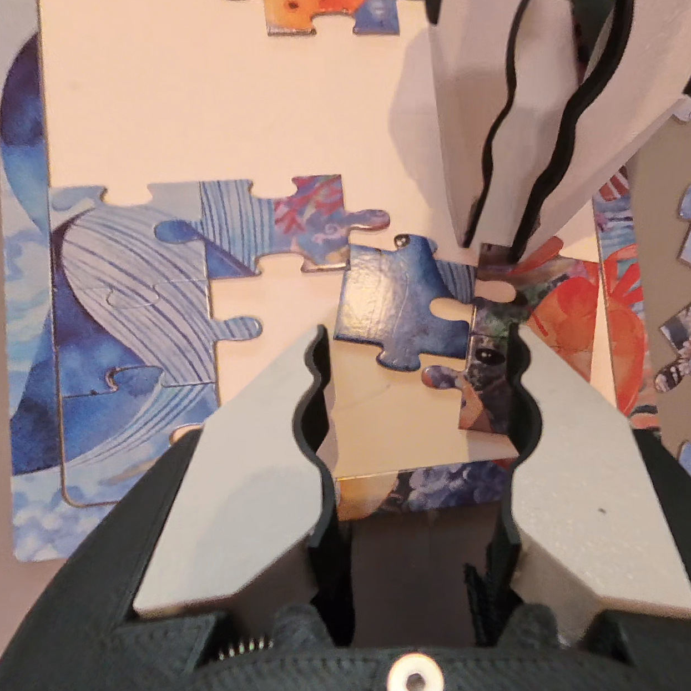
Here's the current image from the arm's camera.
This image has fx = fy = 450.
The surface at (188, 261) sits 16 cm from the camera.
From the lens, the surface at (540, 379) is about 10 cm away.
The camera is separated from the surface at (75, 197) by 17 cm.
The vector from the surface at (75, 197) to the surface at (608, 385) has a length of 19 cm.
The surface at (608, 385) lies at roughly 15 cm from the camera.
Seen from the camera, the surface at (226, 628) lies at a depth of 6 cm.
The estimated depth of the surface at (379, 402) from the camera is 15 cm.
